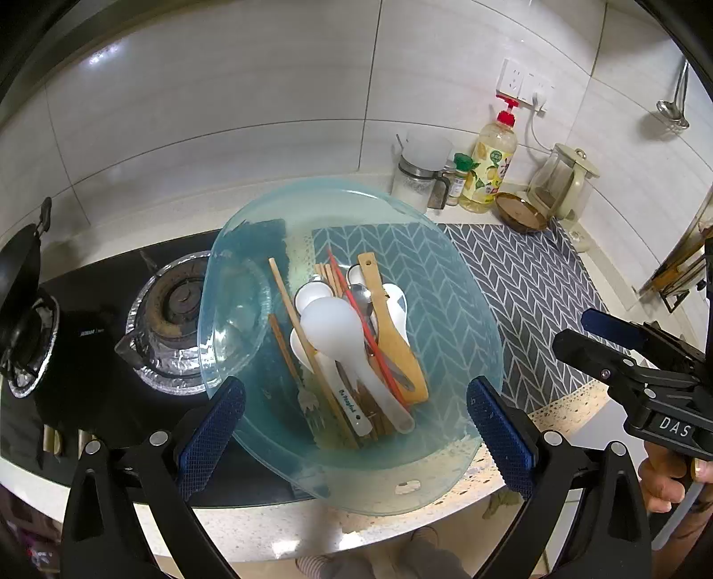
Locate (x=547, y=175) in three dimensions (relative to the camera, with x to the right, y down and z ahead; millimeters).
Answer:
(496, -327, 529)

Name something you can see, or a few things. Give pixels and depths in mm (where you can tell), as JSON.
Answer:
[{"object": "fork", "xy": [308, 401], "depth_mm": 268}, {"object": "gas burner", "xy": [174, 311], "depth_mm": 291}, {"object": "translucent blue bowl", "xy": [450, 311]}, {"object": "red chopstick", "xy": [366, 332], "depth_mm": 301}, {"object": "wooden spatula", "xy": [392, 329], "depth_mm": 313}, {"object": "white plastic spoon", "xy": [343, 338], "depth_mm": 288}]

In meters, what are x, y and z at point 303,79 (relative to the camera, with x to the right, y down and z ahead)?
(-0.084, -0.356, 0.328)

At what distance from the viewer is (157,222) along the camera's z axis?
42.6 cm

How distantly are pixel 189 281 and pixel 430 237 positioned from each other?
1.034ft

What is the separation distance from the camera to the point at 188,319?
287 mm

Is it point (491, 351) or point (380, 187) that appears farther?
point (380, 187)

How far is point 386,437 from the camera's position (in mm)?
253

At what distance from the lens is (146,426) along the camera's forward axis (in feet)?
0.748

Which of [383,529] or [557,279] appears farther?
[557,279]

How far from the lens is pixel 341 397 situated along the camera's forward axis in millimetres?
262

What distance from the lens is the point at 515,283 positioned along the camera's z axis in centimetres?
42.3

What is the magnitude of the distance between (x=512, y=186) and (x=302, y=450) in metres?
0.738

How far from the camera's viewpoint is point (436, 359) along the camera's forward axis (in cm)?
32.3

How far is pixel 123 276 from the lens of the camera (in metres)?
0.347

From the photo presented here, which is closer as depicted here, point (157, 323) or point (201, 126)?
point (157, 323)

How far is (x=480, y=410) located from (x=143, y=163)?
0.578 meters

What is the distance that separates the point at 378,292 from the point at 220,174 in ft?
1.198
